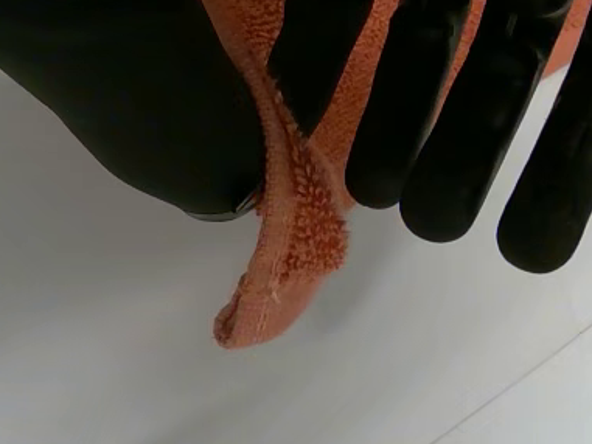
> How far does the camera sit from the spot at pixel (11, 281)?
It's about 17.4 cm away.
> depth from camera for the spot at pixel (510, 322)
I'd say 24.4 cm.
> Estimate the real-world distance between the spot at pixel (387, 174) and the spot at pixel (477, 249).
approx 11.8 cm
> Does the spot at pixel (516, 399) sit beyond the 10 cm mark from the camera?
Yes
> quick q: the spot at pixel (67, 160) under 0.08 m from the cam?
No
